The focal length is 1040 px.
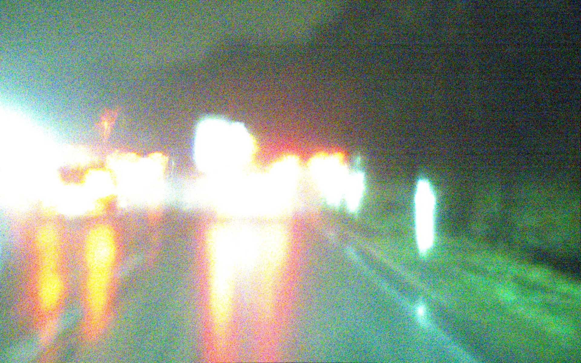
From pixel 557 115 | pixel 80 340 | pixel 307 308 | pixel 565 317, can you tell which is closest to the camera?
pixel 80 340

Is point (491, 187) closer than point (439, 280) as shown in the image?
No

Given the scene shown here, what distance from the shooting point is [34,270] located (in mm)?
14022

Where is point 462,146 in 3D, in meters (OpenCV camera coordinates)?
(5.67, -1.00, 33.83)

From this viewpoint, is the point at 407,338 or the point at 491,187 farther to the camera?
the point at 491,187

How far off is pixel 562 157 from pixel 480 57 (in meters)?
11.6

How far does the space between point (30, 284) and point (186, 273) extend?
7.66ft

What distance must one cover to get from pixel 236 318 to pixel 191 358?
167 cm

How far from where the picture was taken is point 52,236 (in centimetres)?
2271

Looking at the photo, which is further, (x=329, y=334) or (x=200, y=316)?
(x=200, y=316)

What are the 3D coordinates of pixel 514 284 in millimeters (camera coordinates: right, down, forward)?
(2618, 1228, 12001)

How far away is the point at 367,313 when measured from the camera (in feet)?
34.8

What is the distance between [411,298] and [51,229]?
504 inches

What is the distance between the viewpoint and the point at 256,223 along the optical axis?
2375 centimetres

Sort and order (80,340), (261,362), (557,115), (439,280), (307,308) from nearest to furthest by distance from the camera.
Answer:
1. (261,362)
2. (80,340)
3. (307,308)
4. (439,280)
5. (557,115)

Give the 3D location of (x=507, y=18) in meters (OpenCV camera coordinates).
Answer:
(9.07, -6.54, 42.97)

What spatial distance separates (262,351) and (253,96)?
67.1 m

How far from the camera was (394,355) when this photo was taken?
840cm

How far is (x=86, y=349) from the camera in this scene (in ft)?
28.0

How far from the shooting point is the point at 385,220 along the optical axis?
26.1m

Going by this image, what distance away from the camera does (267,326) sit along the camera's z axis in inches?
380

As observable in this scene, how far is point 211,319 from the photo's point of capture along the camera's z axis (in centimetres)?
968

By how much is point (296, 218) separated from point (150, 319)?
1418 cm
